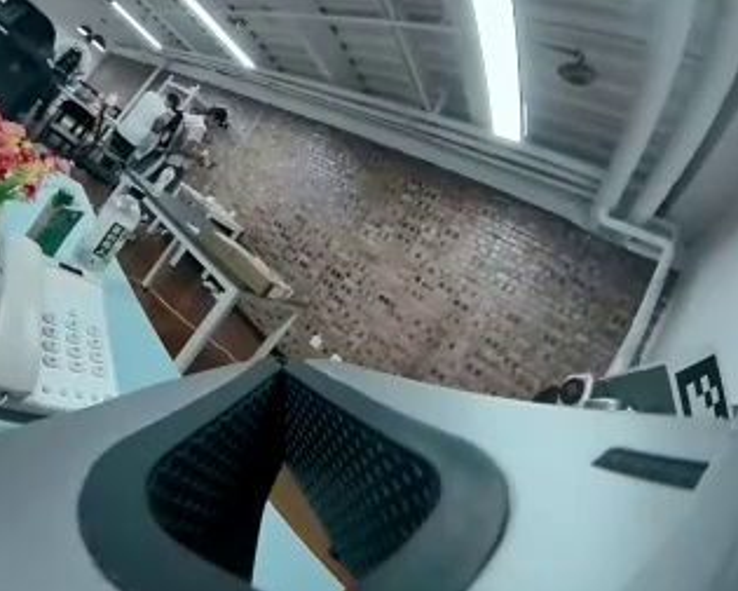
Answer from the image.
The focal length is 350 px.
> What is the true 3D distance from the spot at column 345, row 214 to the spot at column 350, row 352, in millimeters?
1334 millimeters
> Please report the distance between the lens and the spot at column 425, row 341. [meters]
3.056 meters
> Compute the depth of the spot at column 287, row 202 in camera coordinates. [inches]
147.6 inches
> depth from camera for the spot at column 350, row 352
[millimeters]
3202 millimeters
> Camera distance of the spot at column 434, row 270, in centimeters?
314.7 centimeters
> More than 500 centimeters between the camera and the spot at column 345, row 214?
No
